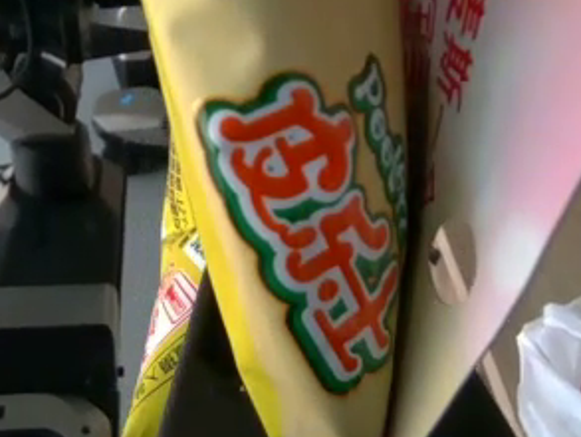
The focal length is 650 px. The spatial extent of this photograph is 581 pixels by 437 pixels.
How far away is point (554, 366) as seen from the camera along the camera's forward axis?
54.9cm

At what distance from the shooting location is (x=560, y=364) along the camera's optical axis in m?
0.55

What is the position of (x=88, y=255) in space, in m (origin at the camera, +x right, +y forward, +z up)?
(-0.207, 0.650, -0.037)

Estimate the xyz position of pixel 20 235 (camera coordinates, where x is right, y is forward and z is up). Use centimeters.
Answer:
(-28.6, 66.5, -1.7)

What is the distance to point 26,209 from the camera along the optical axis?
694mm

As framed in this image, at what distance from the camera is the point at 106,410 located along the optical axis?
1.832ft

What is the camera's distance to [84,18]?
1.987ft

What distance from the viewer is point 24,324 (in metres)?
0.58

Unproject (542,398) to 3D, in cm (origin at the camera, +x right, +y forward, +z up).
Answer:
(20.0, 53.3, -14.3)

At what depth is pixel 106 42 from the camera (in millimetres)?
647

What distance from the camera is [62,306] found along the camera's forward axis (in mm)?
596

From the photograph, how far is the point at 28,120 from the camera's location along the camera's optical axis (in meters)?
0.63
